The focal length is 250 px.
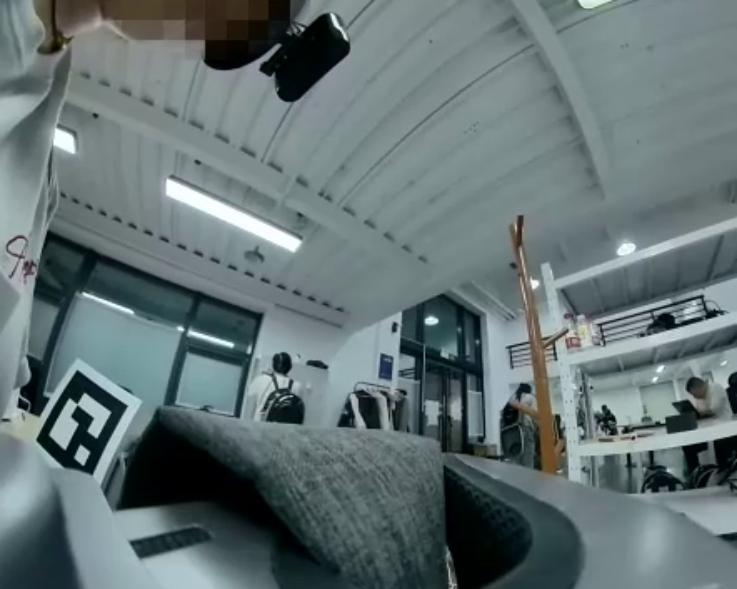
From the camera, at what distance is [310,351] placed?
367.7 centimetres

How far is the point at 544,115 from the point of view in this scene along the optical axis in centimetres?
122.3

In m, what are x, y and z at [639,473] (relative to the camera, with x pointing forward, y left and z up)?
(0.991, -2.217, -1.490)

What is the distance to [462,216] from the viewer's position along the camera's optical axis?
211.9 centimetres

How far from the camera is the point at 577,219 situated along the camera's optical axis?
158.5 cm

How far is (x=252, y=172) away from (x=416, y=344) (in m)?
4.282

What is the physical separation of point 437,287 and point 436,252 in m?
0.398

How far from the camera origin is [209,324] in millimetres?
3369

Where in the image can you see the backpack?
[369, 526]

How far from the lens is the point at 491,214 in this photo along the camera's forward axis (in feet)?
6.641

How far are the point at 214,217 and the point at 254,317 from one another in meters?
1.604

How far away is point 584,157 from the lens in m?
1.324

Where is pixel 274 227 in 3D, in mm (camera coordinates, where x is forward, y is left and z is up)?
(2073, 772, 544)

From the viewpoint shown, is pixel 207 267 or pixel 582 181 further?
pixel 207 267

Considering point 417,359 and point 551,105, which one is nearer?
point 551,105

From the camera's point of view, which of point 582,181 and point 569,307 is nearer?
point 569,307

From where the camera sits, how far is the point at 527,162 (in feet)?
5.038

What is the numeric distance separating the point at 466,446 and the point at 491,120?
6171 millimetres
